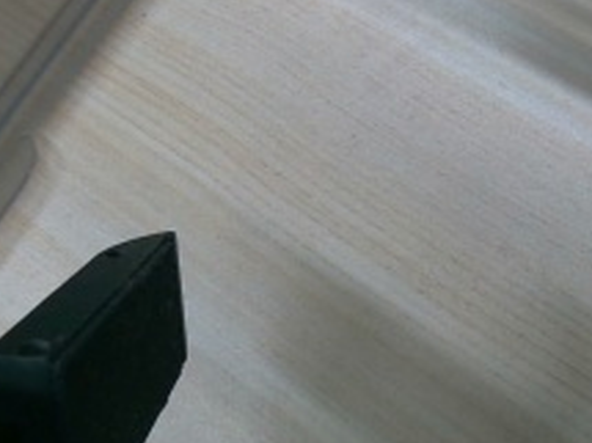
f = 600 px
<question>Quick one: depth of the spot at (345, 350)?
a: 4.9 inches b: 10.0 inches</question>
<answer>a</answer>
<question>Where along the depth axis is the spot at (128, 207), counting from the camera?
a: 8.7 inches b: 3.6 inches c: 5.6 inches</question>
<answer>c</answer>
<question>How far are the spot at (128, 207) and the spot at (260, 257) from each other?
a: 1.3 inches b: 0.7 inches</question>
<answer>a</answer>
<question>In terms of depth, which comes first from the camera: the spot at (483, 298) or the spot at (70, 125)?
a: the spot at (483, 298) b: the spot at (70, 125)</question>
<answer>a</answer>
